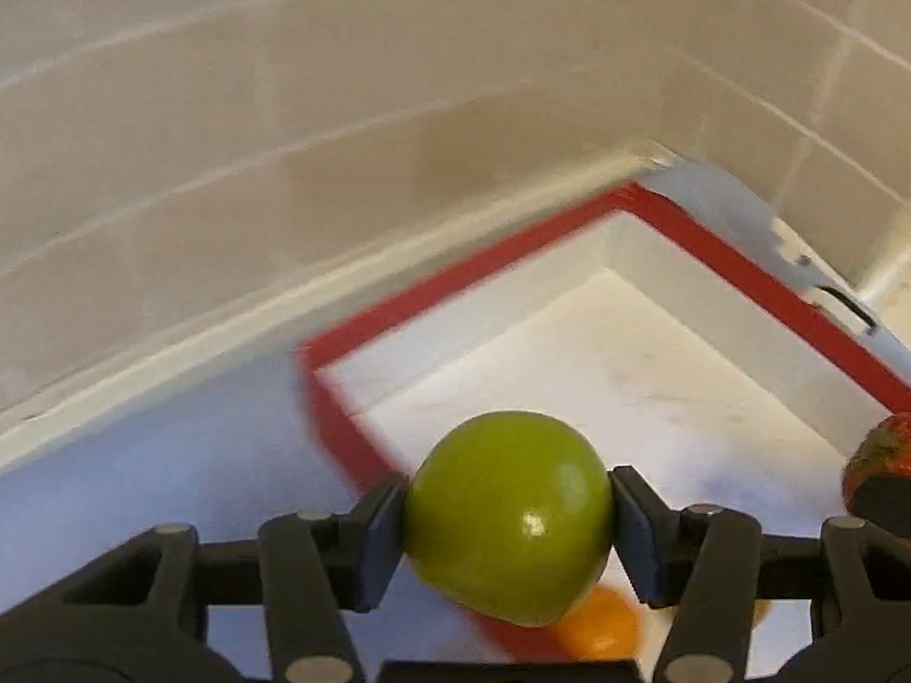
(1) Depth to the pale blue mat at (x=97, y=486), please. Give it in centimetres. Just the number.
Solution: 25.1
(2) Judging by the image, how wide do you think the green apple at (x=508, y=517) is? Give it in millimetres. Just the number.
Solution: 45
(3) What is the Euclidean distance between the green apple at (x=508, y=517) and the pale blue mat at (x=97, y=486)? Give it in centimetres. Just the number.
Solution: 23.1
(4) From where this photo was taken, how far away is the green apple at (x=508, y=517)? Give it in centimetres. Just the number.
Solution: 12.2
